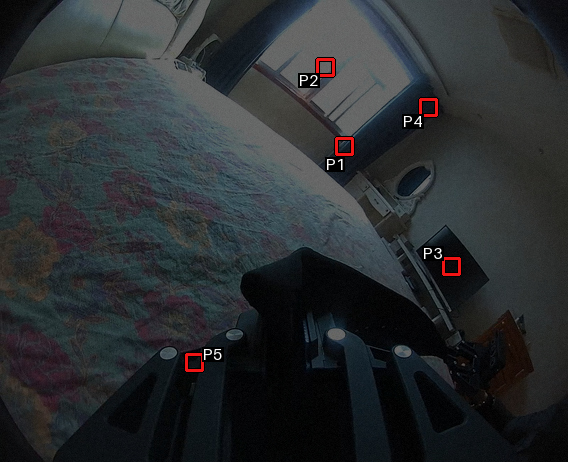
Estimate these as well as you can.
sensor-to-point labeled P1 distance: 3.0 m
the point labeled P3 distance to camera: 1.7 m
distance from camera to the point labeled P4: 2.5 m
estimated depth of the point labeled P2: 2.4 m
